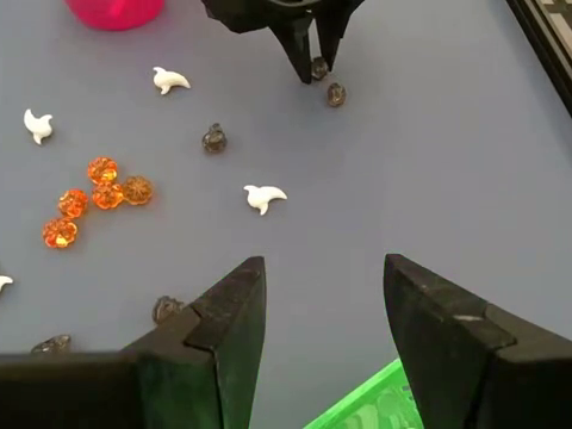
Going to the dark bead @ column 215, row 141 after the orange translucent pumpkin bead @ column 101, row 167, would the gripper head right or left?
right
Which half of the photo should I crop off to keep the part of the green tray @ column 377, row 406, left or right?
left
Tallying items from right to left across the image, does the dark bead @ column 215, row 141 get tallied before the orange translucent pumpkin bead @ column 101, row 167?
yes
